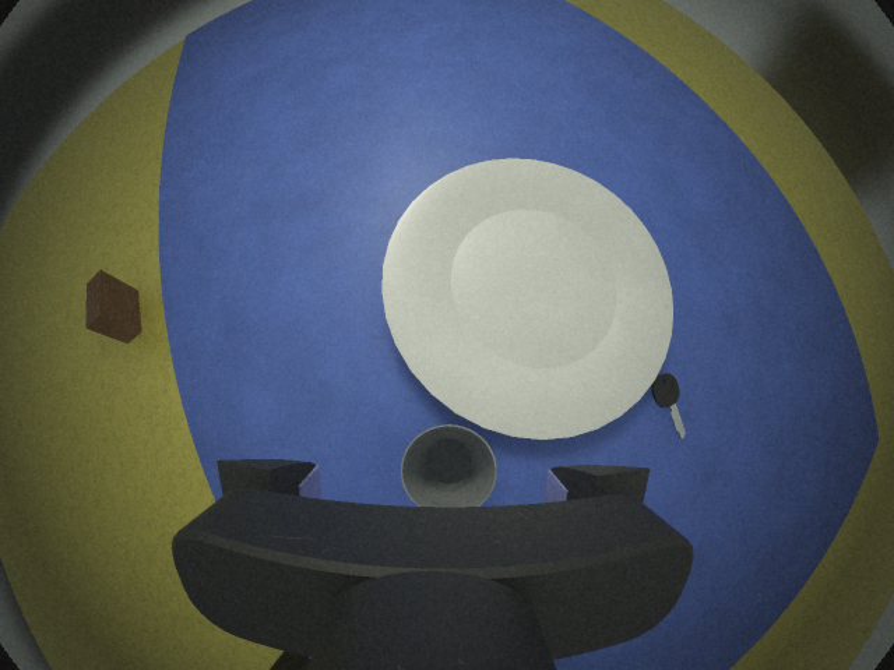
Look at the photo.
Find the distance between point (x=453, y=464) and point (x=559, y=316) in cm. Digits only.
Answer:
13.3
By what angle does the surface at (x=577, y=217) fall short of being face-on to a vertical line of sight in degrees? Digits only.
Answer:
18
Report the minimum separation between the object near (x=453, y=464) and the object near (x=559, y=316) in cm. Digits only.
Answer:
1.2
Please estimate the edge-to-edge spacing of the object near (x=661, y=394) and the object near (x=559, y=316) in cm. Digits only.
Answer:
1.5
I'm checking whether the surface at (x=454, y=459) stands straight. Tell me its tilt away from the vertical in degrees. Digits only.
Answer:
90
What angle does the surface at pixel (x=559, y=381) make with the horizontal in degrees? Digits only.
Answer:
19
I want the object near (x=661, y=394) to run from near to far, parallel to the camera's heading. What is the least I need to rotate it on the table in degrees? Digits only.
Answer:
20
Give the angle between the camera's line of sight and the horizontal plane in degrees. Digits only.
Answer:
75
